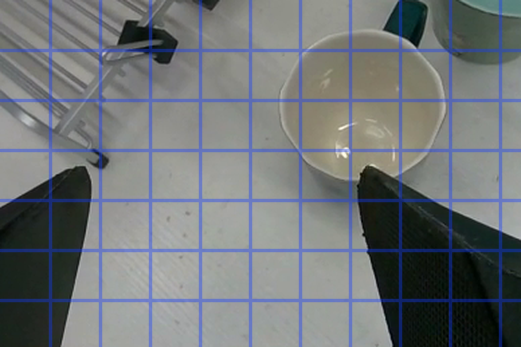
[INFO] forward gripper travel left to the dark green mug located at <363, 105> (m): 0.133
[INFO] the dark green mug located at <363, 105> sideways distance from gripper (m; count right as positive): +0.088
